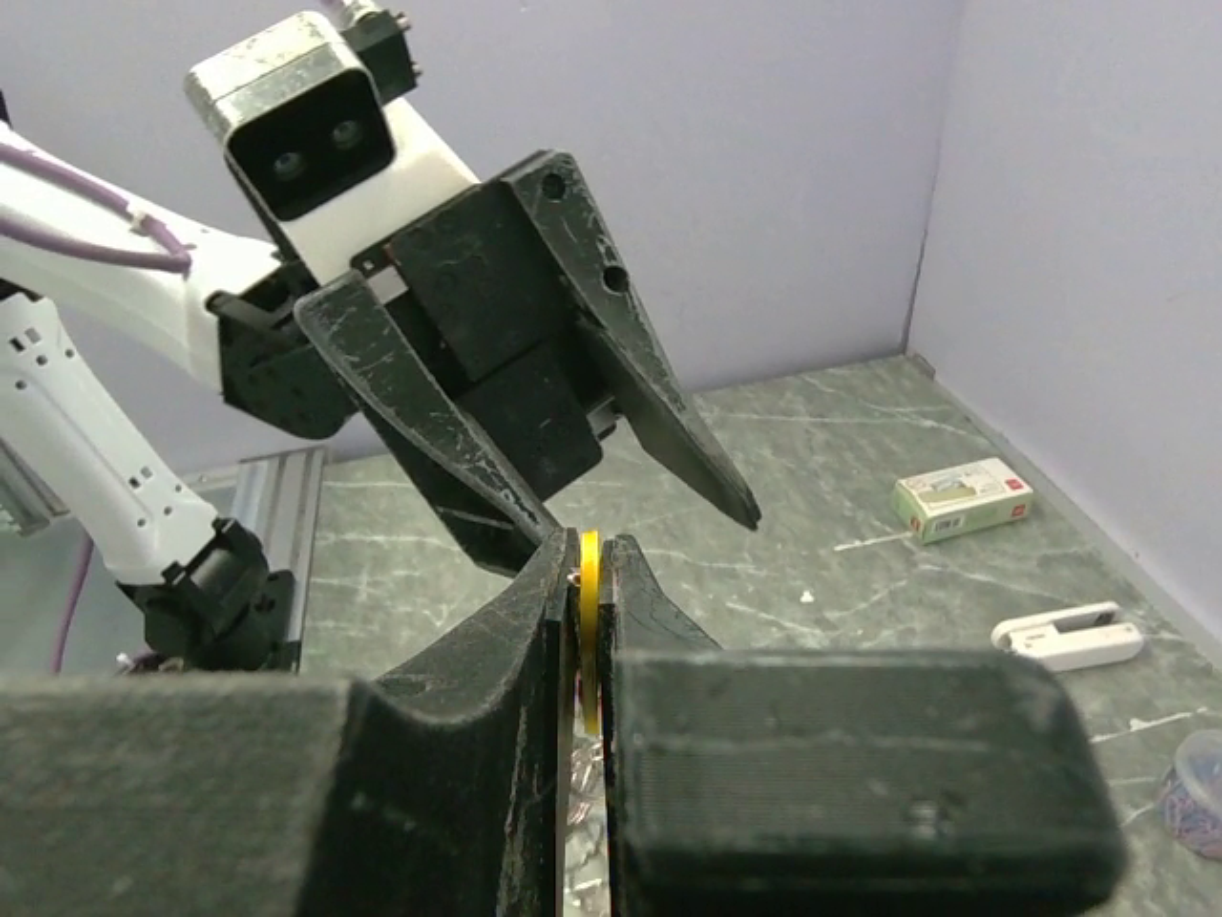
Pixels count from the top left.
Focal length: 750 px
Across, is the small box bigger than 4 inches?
no

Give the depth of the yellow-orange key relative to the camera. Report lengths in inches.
3.9 inches

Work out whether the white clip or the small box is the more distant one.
the small box

